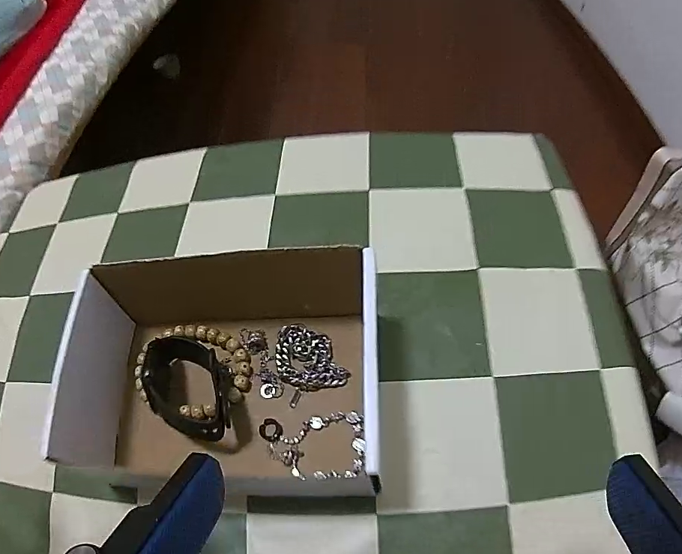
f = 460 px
[request] Please tell me the depth of the black watch at pixel <186, 379> as seen from the camera. Measure in cm. Format: JSON
[reply] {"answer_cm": 29.4}
[request] Quick one: depth of the open cardboard box at pixel <73, 370> (cm)? Format: JSON
[reply] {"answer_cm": 23.8}
[request] What's the distance between the spot at <279, 120> and the black watch at pixel <186, 379> (cm)? Format: JSON
[reply] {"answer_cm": 98.6}
[request] How far from the camera would you say the spot at <490, 217> is (cm)? Format: JSON
[reply] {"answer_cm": 34.7}
[request] Depth check: is the spot at <319, 375> in front of the spot at <387, 62> from the camera's point of view? Format: JSON
[reply] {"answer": true}
